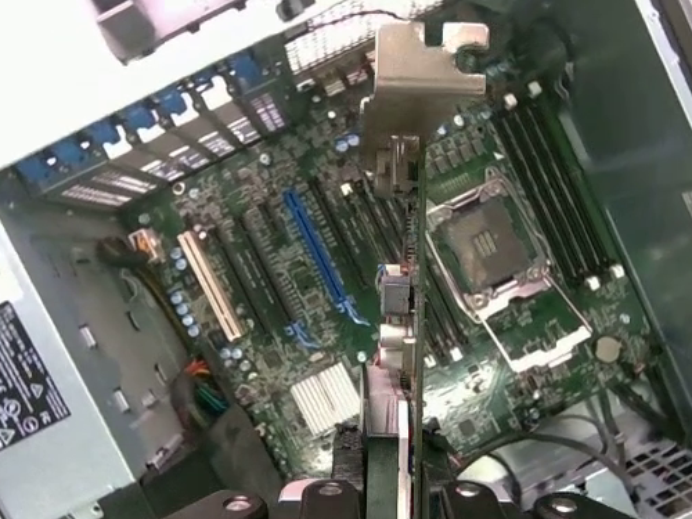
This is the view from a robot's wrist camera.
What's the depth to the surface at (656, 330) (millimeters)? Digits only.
405

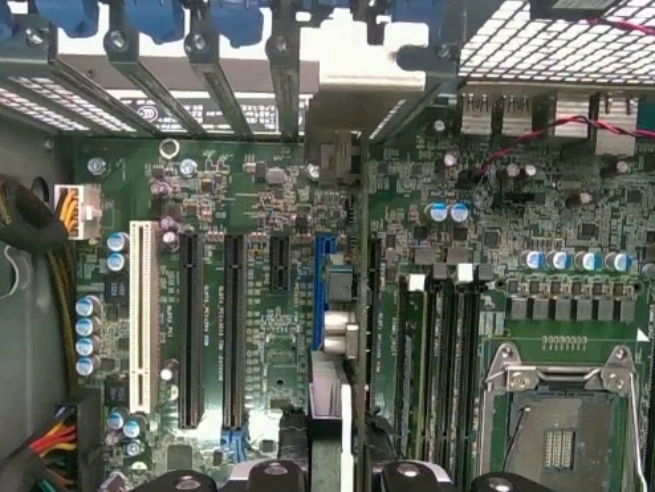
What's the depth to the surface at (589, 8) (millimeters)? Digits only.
111

